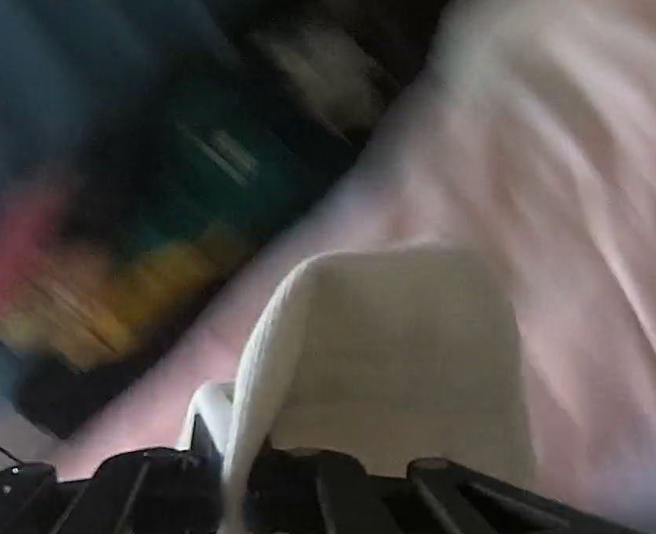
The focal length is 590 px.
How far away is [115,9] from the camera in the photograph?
128.8 centimetres

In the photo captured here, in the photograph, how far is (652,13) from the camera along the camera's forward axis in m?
0.427

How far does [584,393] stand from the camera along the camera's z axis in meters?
0.297

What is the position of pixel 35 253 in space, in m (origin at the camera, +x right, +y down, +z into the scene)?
(-0.604, -0.031, 1.118)

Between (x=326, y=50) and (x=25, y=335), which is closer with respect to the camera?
(x=25, y=335)

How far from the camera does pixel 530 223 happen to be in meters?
0.386

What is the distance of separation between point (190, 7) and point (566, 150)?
1.263 metres

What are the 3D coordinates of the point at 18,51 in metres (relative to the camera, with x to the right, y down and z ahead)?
(-0.709, -0.522, 1.188)

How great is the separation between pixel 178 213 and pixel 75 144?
0.446 metres

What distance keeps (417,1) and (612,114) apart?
24.82 inches

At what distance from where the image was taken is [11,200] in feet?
3.960

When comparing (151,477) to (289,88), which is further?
(289,88)

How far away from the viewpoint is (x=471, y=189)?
0.422m

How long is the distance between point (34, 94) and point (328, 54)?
69.6cm

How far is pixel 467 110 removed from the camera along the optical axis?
46.8 cm

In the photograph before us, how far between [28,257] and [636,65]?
1.131 m

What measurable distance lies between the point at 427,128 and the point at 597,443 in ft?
0.940

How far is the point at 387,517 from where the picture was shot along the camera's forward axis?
75 mm

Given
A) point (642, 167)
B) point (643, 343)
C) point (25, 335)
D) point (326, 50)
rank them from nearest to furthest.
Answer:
point (643, 343) → point (642, 167) → point (25, 335) → point (326, 50)

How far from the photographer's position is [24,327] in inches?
41.76

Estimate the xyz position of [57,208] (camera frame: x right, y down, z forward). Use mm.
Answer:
(-540, -122, 1095)

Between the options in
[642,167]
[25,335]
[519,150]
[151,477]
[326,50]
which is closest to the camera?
[151,477]
